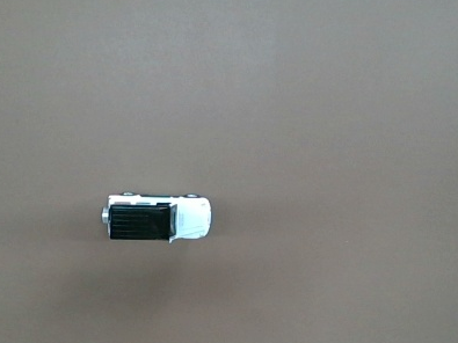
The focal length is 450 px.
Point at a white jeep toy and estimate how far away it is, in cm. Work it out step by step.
Location: (131, 216)
Opposite edges: (102, 216), (210, 218)
Apparent span = sqrt((210 - 102)^2 + (218 - 216)^2) = 108 px
True span ≈ 13.0 cm
Depth = focal length * true span / apparent span = 450 * 13.0 / 108 = 54.2 cm
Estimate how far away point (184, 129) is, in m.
0.561
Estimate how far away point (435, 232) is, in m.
0.591
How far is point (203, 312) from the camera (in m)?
0.601
